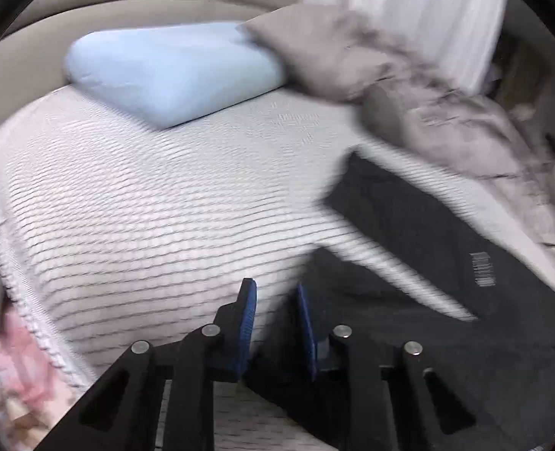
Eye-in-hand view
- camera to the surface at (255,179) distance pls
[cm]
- About 23 centimetres from the camera.
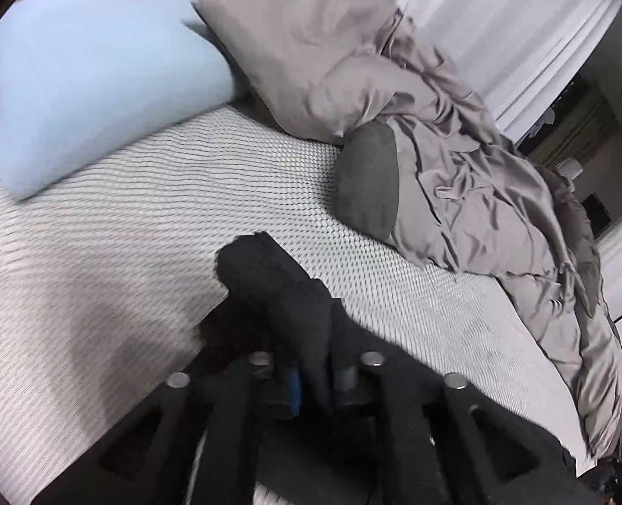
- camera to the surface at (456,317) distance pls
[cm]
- About 39 centimetres from the camera.
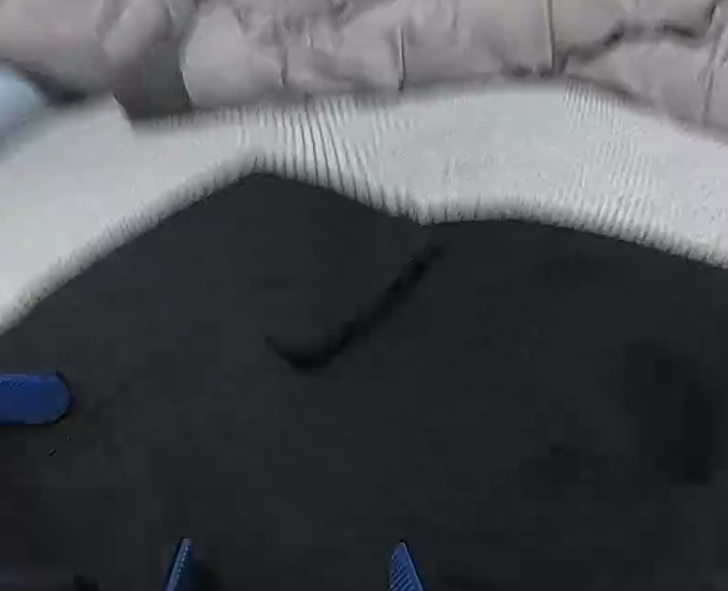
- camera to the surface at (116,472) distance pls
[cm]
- About 16 centimetres from the camera.
